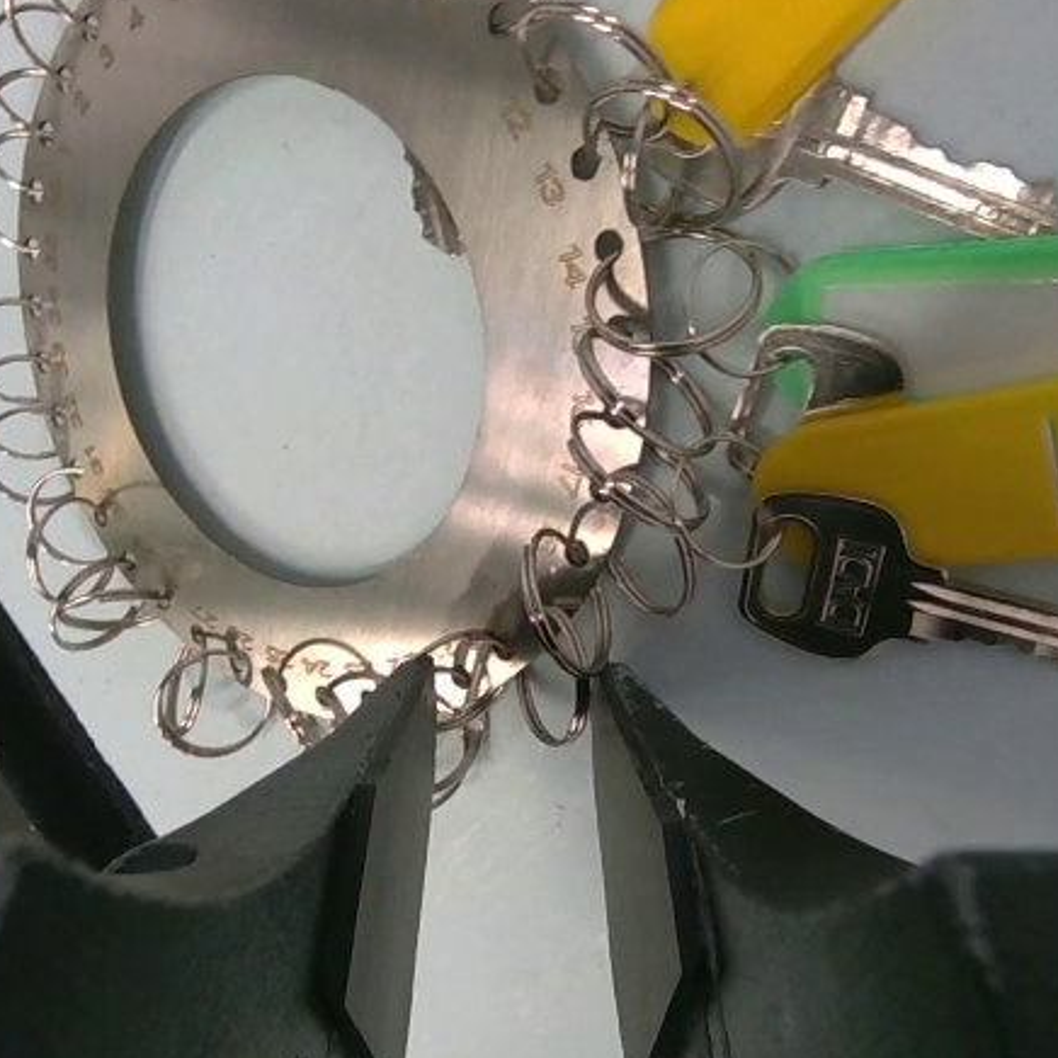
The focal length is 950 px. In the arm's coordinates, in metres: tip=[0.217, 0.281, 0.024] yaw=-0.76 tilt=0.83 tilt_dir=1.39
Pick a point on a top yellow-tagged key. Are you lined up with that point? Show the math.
Top yellow-tagged key: at (748, 44)
Spot straight below the gripper: (540, 663)
Offset right in the picture ≈ 0.034 m
Offset up in the picture ≈ 0.086 m
Picture right, in the arm's axes = (cos(yaw), sin(yaw)) = (cos(-0.76), sin(-0.76)) = (0.725, -0.689)
Picture up, in the arm's axes = (-sin(yaw), cos(yaw)) = (0.689, 0.725)
Move = offset right × picture right + offset up × picture up = 0.034 × (0.725, -0.689) + 0.086 × (0.689, 0.725) = (0.084, 0.039) m
New position = tip + move = (0.217, 0.281) + (0.084, 0.039) = (0.301, 0.320) m
Length of the move = √(0.084² + 0.039²) = 0.093 m
Lined up (within 0.02 m)? 0.093 ≥ 0.02, so no
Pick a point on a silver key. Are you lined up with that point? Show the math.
Silver key: at (874, 595)
Spot straight below the gripper: (540, 663)
Offset right in the picture ≈ 0.053 m
Offset up in the picture ≈ 0.018 m
Picture right, in the arm's axes = (cos(yaw), sin(yaw)) = (cos(-0.76), sin(-0.76)) = (0.725, -0.689)
Picture up, in the arm's axes = (-sin(yaw), cos(yaw)) = (0.689, 0.725)
Move = offset right × picture right + offset up × picture up = 0.053 × (0.725, -0.689) + 0.018 × (0.689, 0.725) = (0.051, -0.023) m
New position = tip + move = (0.217, 0.281) + (0.051, -0.023) = (0.268, 0.258) m
Length of the move = √(0.051² + (-0.023)²) = 0.056 m
Lined up (within 0.02 m)? 0.056 ≥ 0.02, so no
